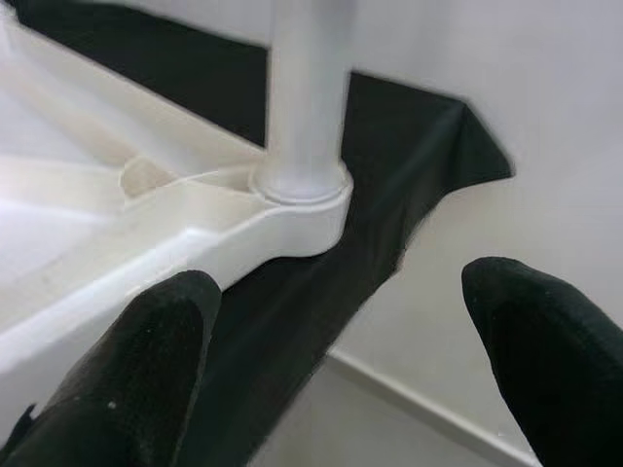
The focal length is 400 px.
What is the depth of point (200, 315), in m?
0.085
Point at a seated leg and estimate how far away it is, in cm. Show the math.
Position in the image: (306, 96)
Edges: (269, 100), (345, 103)
Span in pixels = √((345 - 269)² + (103 - 100)²) = 76 px
Physical span ≈ 4.0 cm
Depth = focal length · physical span / span in pixels = 400 · 4.0 / 76 = 21.1 cm
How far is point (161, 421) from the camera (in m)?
0.066
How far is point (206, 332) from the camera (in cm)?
9.1
